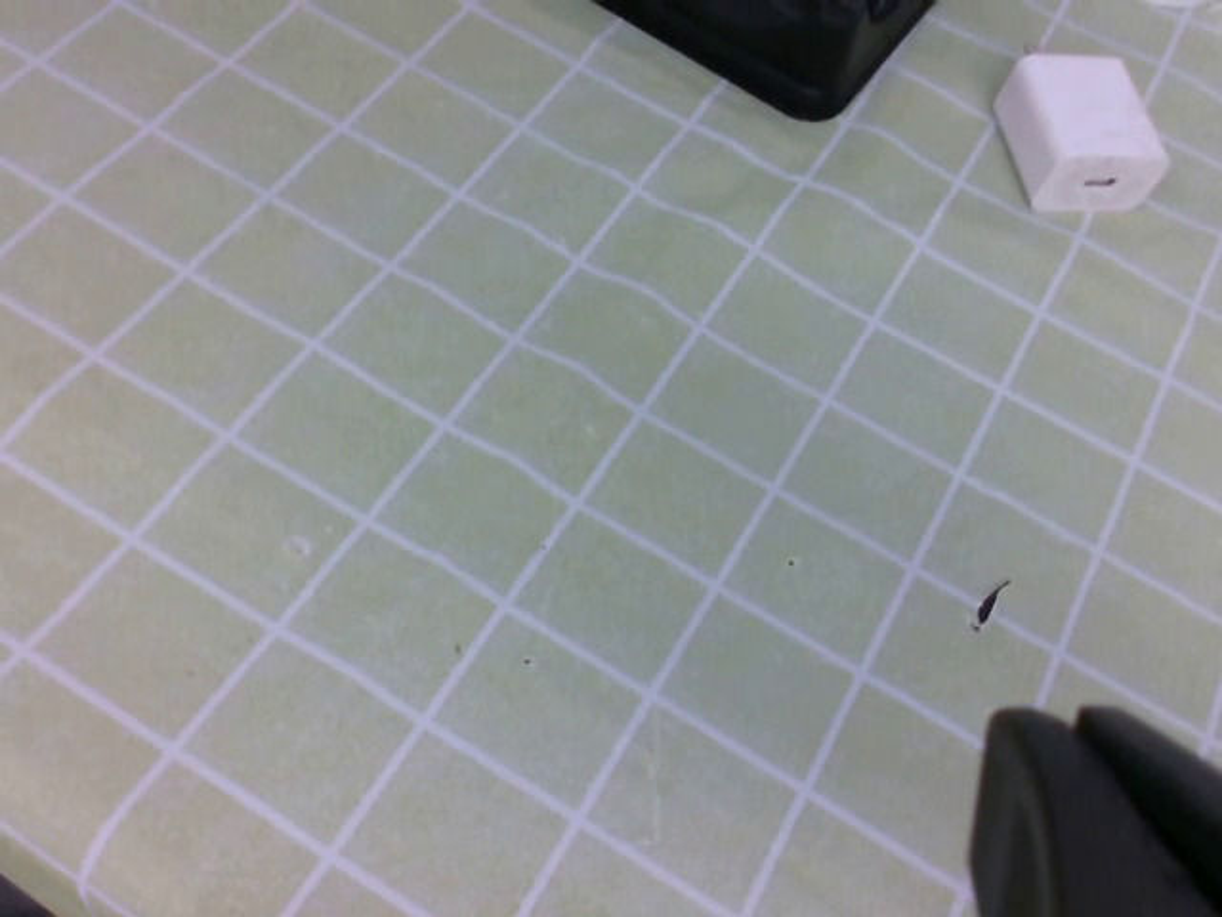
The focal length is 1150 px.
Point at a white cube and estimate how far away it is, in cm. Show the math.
Position in the image: (1079, 134)
Edge pixels: (1048, 53), (1111, 211)
Size in the image = √((1111 - 1048)² + (211 - 53)²) = 170 px
Physical size ≈ 6.4 cm
Distance from the camera = focal length · physical size / size in the image = 1150 · 6.4 / 170 = 43.3 cm
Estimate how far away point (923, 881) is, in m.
0.308
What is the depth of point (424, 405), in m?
0.353
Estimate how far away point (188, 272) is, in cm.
36.2
